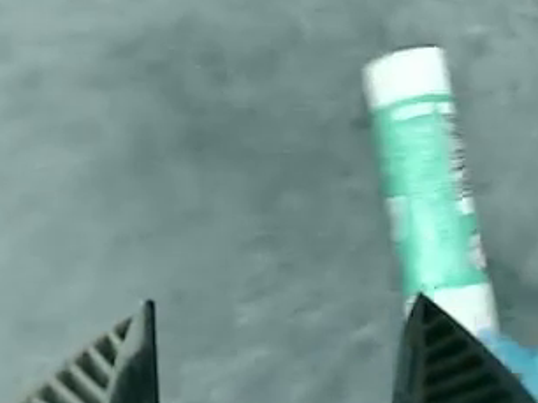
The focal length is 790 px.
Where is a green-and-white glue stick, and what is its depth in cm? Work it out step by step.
Position in the image: (410, 101)
Opposite edges: (388, 202), (469, 186)
Size in the image = √((469 − 388)² + (202 − 186)²) = 83 px
Real size ≈ 1.9 cm
Depth = focal length × real size ÷ size in the image = 790 × 1.9 ÷ 83 = 18.1 cm
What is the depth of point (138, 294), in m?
0.194
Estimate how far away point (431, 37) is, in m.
0.209
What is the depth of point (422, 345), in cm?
11.6
